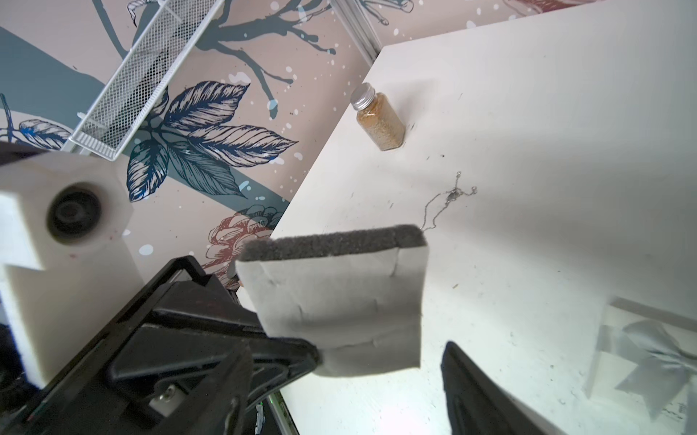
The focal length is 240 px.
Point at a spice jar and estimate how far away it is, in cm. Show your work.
Position in the image: (379, 120)
Opposite edges: (358, 88), (396, 148)
Span in pixels = sqrt((396 - 358)^2 + (148 - 88)^2) = 71 px
Real span: about 11.9 cm
Distance = focal length * real span / span in pixels = 240 * 11.9 / 71 = 40.2 cm
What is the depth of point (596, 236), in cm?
24.2
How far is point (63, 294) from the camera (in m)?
0.097
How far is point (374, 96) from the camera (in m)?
0.397
